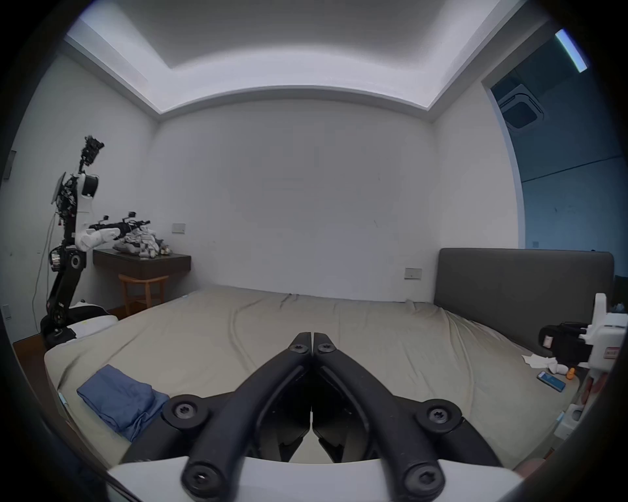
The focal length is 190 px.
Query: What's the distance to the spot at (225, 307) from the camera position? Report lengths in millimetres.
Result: Somewhere near 1022 millimetres.
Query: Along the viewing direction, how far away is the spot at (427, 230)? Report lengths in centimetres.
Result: That's 147 centimetres.
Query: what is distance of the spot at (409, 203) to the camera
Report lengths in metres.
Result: About 1.46 metres from the camera.
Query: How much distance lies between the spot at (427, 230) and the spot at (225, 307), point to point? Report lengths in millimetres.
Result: My estimate is 1704 millimetres.
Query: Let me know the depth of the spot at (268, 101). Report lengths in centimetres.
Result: It's 143 centimetres away.
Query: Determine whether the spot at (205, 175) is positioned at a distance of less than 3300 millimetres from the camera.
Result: Yes.
